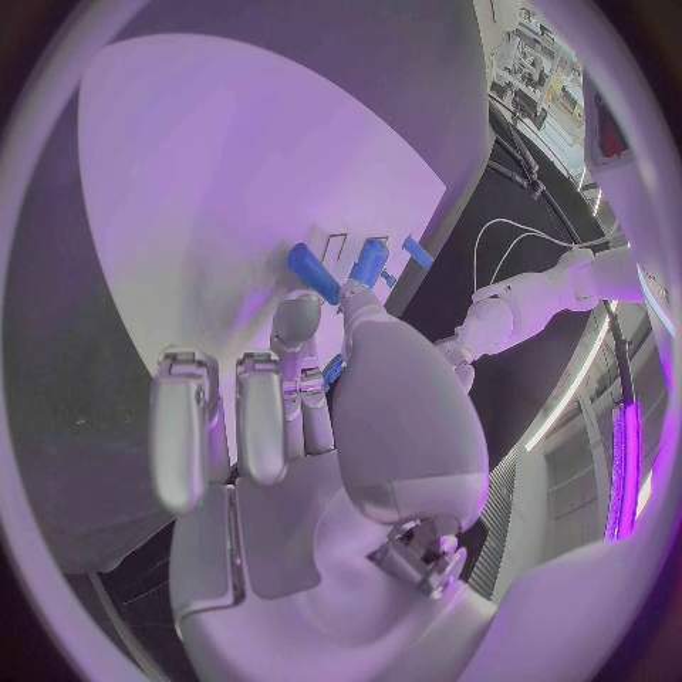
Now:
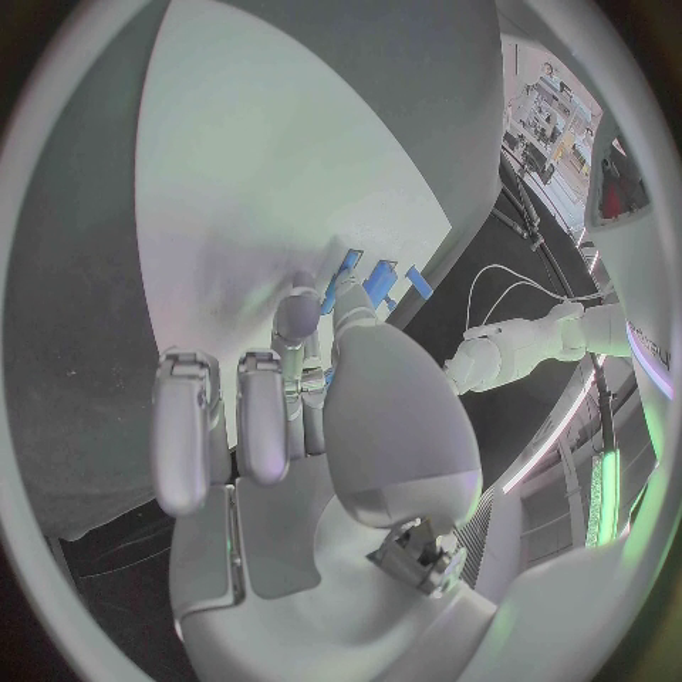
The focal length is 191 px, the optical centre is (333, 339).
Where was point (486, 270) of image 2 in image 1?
[489, 226]
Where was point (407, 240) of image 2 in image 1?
[397, 211]
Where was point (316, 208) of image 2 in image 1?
[287, 203]
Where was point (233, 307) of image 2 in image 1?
[222, 320]
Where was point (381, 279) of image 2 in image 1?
[372, 258]
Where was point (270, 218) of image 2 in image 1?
[240, 226]
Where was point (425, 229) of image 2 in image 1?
[416, 196]
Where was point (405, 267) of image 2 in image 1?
[400, 239]
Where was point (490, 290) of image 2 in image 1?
[496, 246]
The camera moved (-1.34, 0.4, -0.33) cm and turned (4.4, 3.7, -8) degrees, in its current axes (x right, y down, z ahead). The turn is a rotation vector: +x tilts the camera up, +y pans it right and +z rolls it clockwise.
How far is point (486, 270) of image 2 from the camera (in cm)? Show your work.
Match in image 1: (489, 226)
Lens distortion: too large to triangulate
Depth by eye ≈ 55.0 cm
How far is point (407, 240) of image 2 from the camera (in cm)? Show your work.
Match in image 1: (397, 211)
Lens distortion: too large to triangulate
Depth by eye ≈ 20.1 cm
